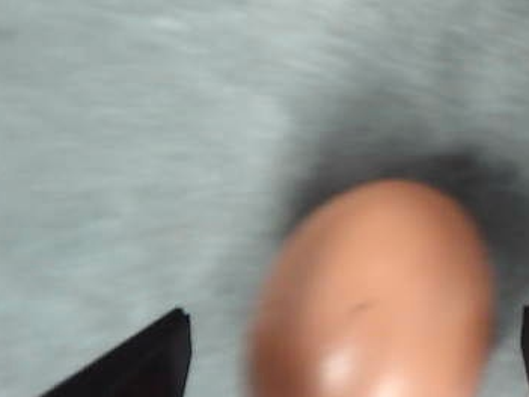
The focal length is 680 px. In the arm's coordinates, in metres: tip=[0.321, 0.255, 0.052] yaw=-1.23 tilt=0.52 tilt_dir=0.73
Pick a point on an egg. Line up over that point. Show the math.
Egg: pixel (368, 344)
Where the gripper would land: (361, 328)
Gap right in the picture ~ 0.004 m
Gap up in the picture ~ -0.001 m
Picture right, in the arm's axes = (cos(yaw), sin(yaw)) = (cos(-1.23), sin(-1.23)) = (0.334, -0.942)
Picture up, in the arm's axes = (-sin(yaw), cos(yaw)) = (0.942, 0.334)
Move = gap right * picture right + gap up * picture up = 0.004 * (0.334, -0.942) + (-0.001) * (0.942, 0.334) = (0.000, -0.004) m
Goal = tip + move = (0.321, 0.255) + (0.000, -0.004) = (0.321, 0.251) m
Length of the move = sqrt(0.000**2 + (-0.004)**2) = 0.004 m
Lined up to begin with (within 0.02 m)? 0.004 < 0.02, so yes
